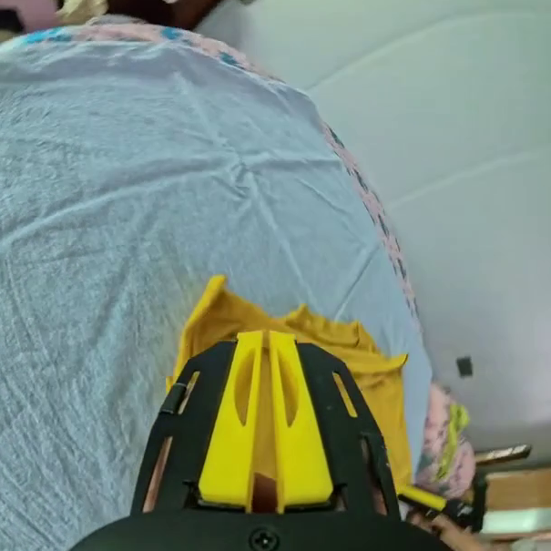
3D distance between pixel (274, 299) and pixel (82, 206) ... 0.25 meters
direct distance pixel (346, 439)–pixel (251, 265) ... 0.29 meters
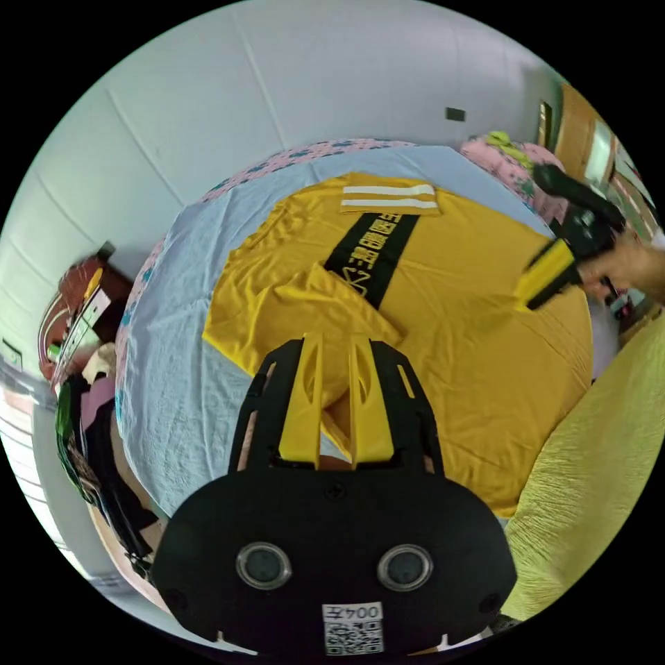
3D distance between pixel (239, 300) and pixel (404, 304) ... 0.29 meters
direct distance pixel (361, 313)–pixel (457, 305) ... 0.15 meters
